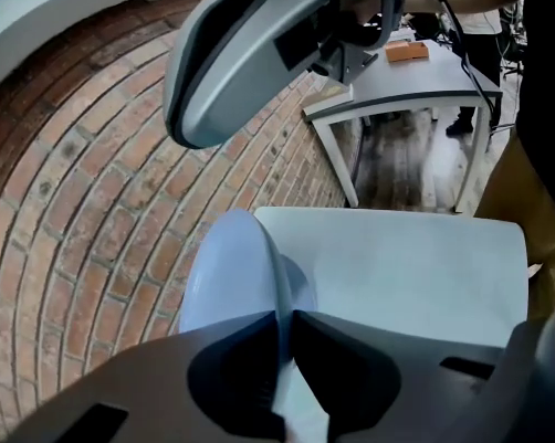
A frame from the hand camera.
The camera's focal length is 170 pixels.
The camera depth at the surface at [184, 211] is 0.397 meters.
The camera depth at the surface at [405, 103] is 0.478 meters.
The camera depth at the surface at [192, 232] is 0.416 meters.
